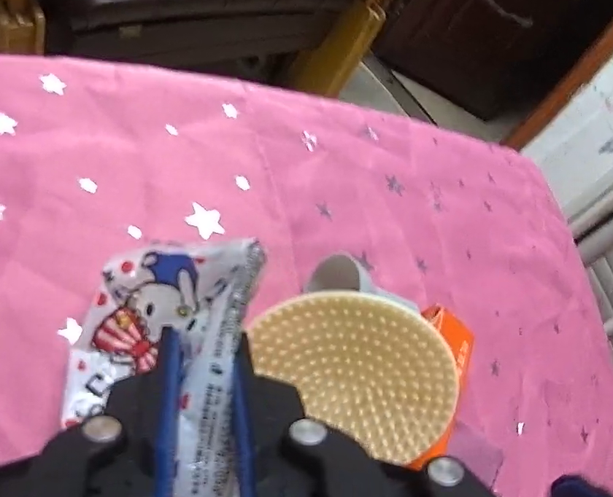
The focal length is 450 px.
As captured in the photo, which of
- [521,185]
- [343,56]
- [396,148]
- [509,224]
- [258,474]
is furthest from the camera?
[343,56]

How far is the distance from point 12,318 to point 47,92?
10.8 cm

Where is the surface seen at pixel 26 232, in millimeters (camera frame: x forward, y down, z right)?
(137, -5, -98)

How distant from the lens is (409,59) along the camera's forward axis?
6.424 ft

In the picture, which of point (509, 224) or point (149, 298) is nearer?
point (149, 298)

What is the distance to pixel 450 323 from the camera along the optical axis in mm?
184

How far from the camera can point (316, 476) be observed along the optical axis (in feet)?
0.24

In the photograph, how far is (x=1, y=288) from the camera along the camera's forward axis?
123 mm

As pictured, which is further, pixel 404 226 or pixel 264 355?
pixel 404 226

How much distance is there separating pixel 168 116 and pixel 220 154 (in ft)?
0.10

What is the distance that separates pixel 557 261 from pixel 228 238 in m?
0.27

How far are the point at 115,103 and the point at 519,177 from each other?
31.5cm

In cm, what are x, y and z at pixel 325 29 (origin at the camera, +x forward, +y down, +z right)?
(120.8, -63.3, 8.2)

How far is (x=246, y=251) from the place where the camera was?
116mm

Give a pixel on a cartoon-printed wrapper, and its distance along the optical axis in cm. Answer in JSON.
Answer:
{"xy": [167, 306], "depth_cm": 12.1}

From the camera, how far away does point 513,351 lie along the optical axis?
23.8cm

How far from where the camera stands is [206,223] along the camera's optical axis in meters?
0.18

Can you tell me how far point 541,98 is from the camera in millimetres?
2107
